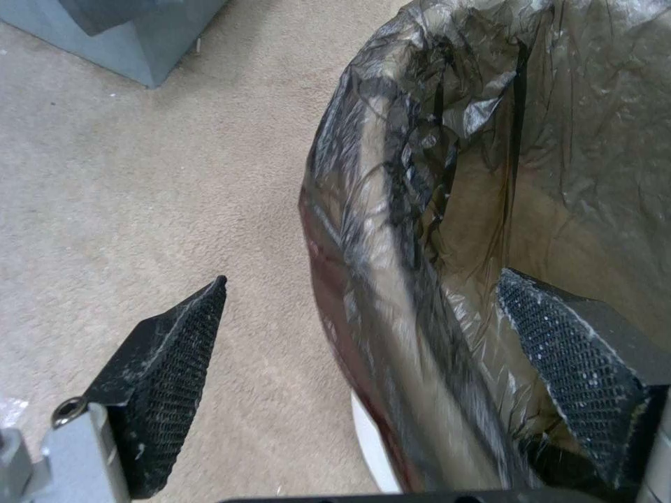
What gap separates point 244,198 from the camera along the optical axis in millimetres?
425

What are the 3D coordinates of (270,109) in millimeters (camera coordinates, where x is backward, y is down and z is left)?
(-485, -158, 89)

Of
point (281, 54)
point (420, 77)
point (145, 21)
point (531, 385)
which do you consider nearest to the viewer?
point (420, 77)

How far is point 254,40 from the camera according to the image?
1.752 ft

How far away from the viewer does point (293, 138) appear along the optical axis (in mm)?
469

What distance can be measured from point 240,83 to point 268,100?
1.88 inches

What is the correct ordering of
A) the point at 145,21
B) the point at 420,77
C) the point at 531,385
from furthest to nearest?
the point at 145,21 → the point at 531,385 → the point at 420,77

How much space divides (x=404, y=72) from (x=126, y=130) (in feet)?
1.368

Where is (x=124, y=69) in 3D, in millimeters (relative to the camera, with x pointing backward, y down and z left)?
(-457, -191, 283)

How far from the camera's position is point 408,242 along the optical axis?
13.1cm

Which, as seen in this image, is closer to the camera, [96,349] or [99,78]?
[96,349]

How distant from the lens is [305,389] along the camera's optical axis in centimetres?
34.6

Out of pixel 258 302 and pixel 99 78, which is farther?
pixel 99 78

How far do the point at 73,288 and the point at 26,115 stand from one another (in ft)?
0.703

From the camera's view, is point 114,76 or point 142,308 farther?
point 114,76

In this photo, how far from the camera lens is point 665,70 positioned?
193 mm

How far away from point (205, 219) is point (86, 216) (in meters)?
0.135

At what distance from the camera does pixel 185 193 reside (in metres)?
0.418

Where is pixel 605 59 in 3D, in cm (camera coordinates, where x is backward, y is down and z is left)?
(-20.9, -9.3, -17.1)

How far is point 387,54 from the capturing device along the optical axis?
0.165 metres

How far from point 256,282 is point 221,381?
0.088m

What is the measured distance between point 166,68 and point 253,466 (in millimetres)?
408

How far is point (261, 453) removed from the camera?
0.319 metres
